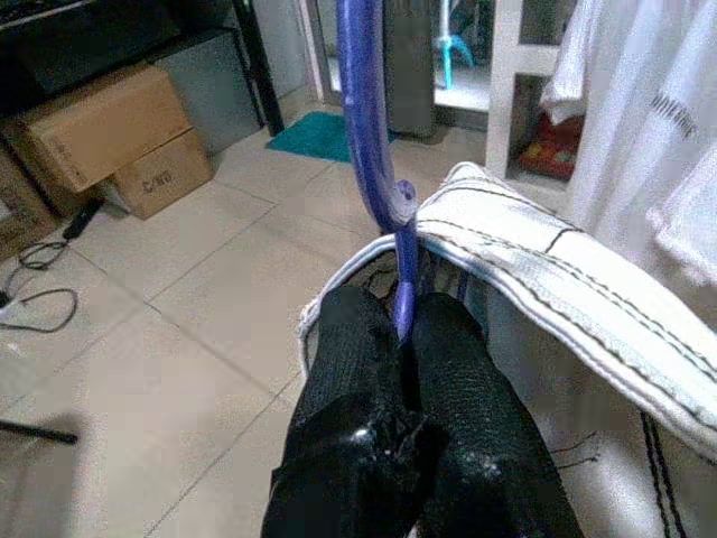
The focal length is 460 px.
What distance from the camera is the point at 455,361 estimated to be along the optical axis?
0.228ft

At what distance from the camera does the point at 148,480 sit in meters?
0.85

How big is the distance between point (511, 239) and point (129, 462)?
100.1 cm

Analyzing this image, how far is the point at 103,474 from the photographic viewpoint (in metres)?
0.88

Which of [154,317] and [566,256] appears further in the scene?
[154,317]

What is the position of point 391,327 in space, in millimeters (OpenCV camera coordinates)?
(6, 11, 78)

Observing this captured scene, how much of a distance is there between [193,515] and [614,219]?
2.716ft

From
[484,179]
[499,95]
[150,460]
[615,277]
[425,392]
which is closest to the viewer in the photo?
[425,392]

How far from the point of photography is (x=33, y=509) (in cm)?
85.7

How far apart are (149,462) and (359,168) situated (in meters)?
1.00

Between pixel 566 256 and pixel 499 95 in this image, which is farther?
pixel 499 95

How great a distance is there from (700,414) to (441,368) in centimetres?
4.3

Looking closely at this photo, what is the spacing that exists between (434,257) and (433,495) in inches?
2.33

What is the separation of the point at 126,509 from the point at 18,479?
0.900 feet

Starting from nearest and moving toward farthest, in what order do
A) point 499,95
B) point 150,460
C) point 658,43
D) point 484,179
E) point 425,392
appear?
point 425,392, point 484,179, point 658,43, point 150,460, point 499,95

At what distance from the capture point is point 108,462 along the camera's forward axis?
896 millimetres

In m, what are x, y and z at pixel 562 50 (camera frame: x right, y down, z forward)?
(0.306, -0.320, 0.680)

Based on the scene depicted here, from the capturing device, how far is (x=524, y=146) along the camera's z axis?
1235 mm

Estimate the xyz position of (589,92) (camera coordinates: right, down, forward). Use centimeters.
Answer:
(33.2, -24.6, 65.1)

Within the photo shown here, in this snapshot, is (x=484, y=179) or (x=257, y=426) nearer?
(x=484, y=179)

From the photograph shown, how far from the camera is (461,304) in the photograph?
0.09 meters

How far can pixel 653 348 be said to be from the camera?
8.0 cm

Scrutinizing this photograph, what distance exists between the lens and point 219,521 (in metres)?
0.78
